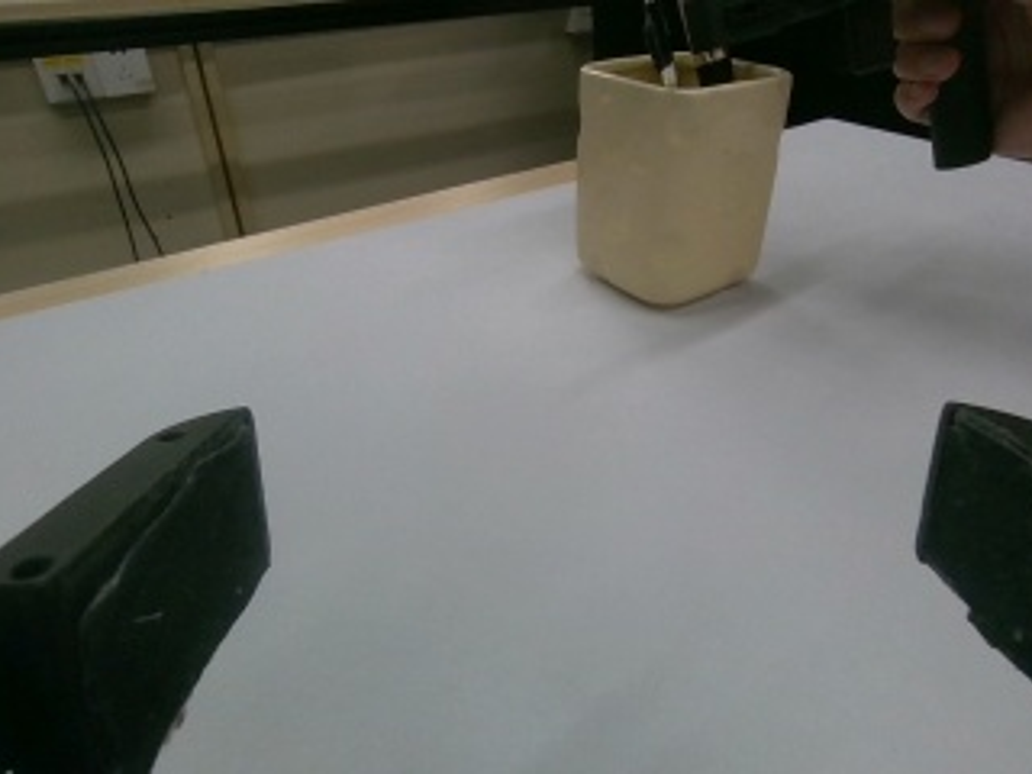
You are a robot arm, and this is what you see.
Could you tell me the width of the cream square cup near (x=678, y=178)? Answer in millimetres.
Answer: The estimated width of the cream square cup near (x=678, y=178) is 97 mm.
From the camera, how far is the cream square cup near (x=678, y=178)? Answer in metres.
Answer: The cream square cup near (x=678, y=178) has a depth from the camera of 0.319 m.
